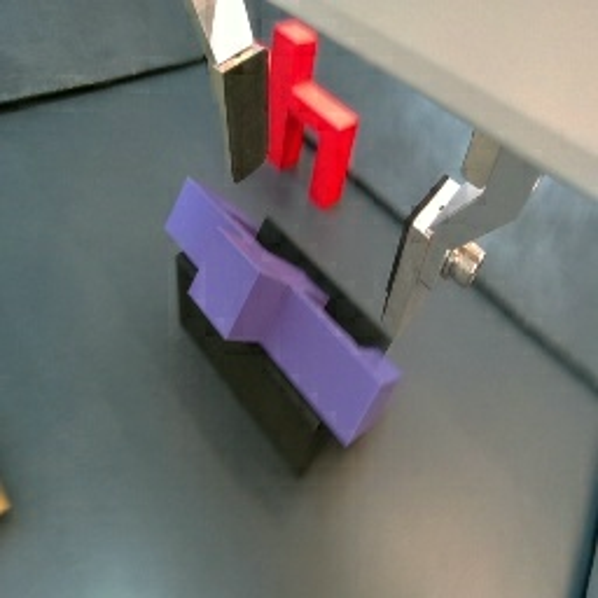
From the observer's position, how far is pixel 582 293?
31.2cm

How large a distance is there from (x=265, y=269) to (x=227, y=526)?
10.8cm

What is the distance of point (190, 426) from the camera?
8.87 inches

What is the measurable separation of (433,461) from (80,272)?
0.273m

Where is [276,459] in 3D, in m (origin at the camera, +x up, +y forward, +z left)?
(-0.072, 0.224, 0.009)

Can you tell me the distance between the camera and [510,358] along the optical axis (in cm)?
30.7

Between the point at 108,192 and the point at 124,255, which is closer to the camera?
the point at 124,255

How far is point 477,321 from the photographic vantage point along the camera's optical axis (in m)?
0.325

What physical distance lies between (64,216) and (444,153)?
1.167ft

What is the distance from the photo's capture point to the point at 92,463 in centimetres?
20.3

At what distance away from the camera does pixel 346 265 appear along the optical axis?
33.2 cm

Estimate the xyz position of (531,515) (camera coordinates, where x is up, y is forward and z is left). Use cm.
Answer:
(-10.4, 23.4, -15.5)

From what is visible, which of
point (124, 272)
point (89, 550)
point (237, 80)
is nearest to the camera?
point (237, 80)

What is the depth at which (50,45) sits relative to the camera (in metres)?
0.380

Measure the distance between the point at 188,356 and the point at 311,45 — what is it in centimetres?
24.2

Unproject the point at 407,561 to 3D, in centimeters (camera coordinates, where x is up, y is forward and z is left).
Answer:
(-11.1, 20.5, -6.5)

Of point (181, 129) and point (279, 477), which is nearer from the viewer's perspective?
point (279, 477)

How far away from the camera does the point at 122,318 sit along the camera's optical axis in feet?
0.848

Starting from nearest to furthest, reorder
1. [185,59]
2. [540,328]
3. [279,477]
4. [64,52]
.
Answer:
[279,477] < [540,328] < [64,52] < [185,59]

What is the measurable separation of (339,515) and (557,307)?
0.248 m

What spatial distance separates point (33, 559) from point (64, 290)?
13.8 cm

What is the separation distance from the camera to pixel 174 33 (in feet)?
1.541
